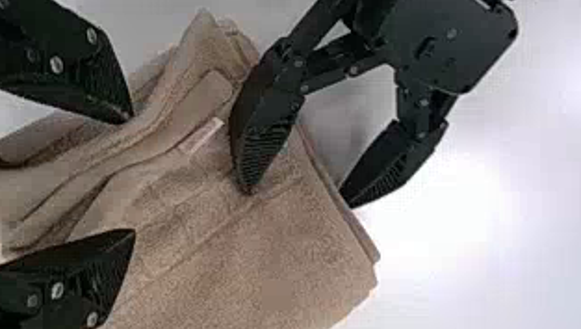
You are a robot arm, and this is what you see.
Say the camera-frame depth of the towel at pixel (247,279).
I'd estimate 25.6 centimeters.
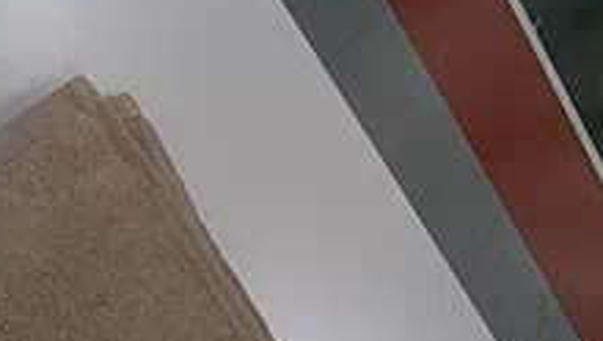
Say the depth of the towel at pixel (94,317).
I'd estimate 27.7 centimeters.
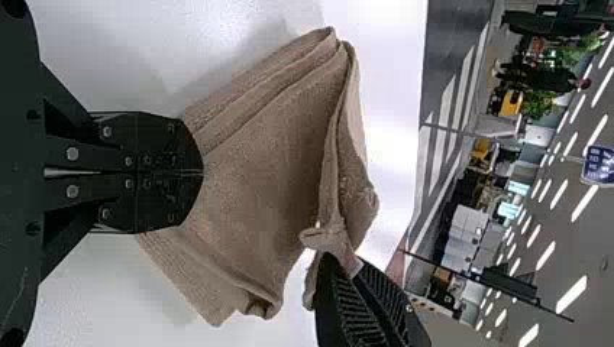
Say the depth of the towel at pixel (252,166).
I'd estimate 22.5 centimeters.
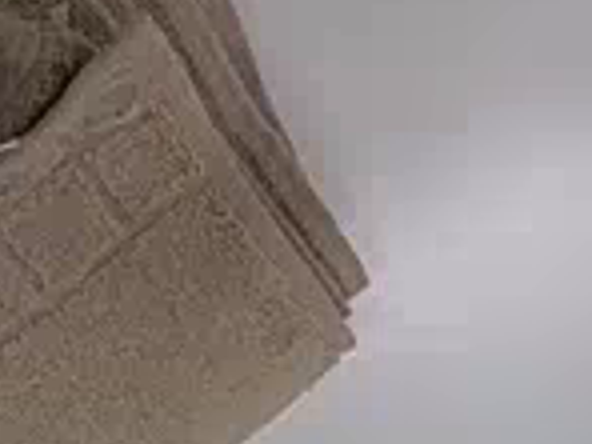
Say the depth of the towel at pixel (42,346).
I'd estimate 24.8 centimeters.
